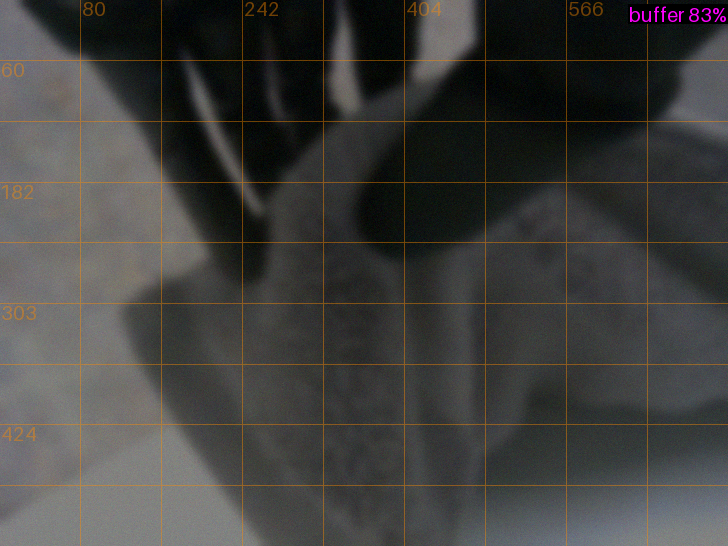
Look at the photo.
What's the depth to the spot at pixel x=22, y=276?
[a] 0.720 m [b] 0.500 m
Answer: [b]
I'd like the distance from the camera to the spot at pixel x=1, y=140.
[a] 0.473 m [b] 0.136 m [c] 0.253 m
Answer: [a]
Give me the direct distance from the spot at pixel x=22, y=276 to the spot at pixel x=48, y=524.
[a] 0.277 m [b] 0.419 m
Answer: [a]
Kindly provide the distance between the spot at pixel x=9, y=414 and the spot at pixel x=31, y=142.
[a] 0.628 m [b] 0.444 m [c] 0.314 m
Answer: [c]
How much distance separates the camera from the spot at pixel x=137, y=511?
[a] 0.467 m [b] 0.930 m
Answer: [a]
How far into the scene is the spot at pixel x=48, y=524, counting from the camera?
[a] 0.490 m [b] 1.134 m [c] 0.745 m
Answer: [a]
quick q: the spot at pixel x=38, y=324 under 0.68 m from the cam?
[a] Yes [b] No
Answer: [a]
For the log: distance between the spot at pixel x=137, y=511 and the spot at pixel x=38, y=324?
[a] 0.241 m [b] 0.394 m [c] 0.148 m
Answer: [a]
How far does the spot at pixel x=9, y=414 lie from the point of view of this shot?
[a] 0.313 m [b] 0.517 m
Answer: [b]
